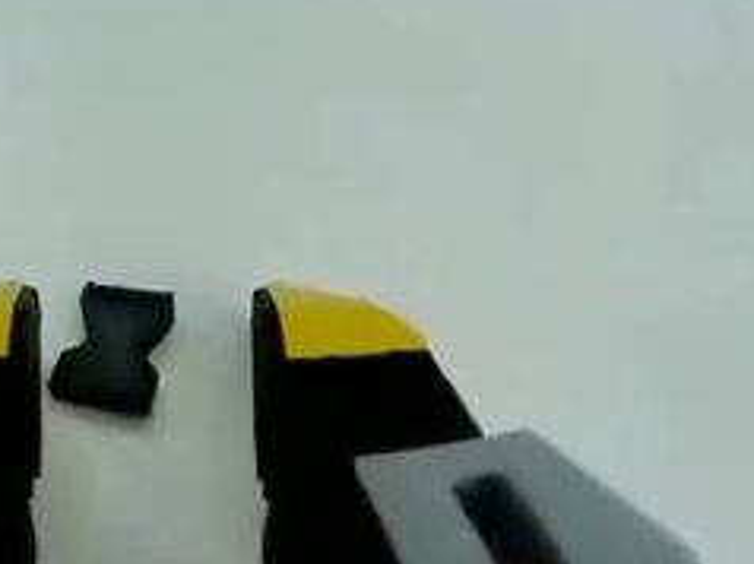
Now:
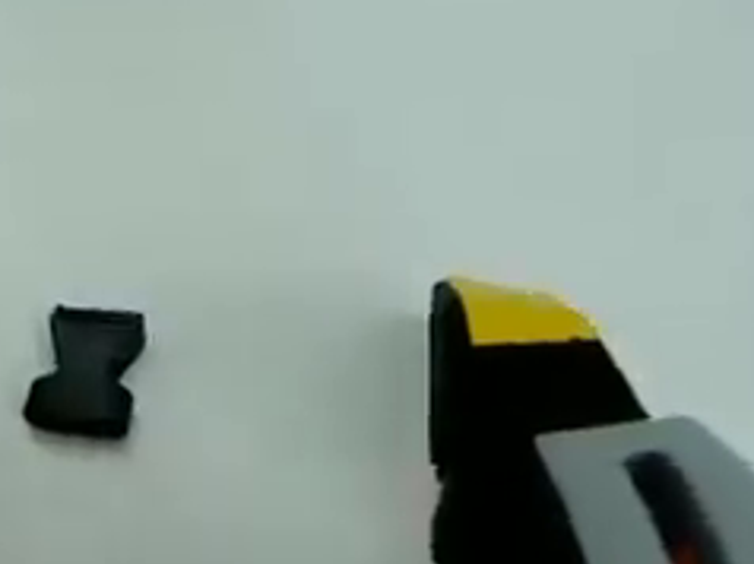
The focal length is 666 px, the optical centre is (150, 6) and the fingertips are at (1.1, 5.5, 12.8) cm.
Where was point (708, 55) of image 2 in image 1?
[738, 65]
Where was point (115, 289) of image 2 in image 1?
[142, 270]
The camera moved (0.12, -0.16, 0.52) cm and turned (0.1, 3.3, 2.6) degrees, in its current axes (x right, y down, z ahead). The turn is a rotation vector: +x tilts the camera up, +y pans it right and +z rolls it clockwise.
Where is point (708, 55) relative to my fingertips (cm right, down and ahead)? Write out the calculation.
Match in image 1: (738, 65)
Lens distortion: too large to triangulate
Estimated depth ~ 18.0 cm
Right of the camera ~ 20.5 cm
Down from the camera ~ 1.8 cm
From the fingertips = (right, down, depth) - fingertips = (20.5, 1.8, 18.0) - (1.1, 5.5, 12.8) = (19.4, -3.7, 5.2) cm
Between the fingers? no
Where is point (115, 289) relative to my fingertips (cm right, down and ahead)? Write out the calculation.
Match in image 1: (142, 270)
Lens distortion: too large to triangulate
Estimated depth ~ 13.9 cm
Right of the camera ~ -0.8 cm
Down from the camera ~ 6.3 cm
From the fingertips = (right, down, depth) - fingertips = (-0.8, 6.3, 13.9) - (1.1, 5.5, 12.8) = (-1.9, 0.8, 1.1) cm
Between the fingers? maybe
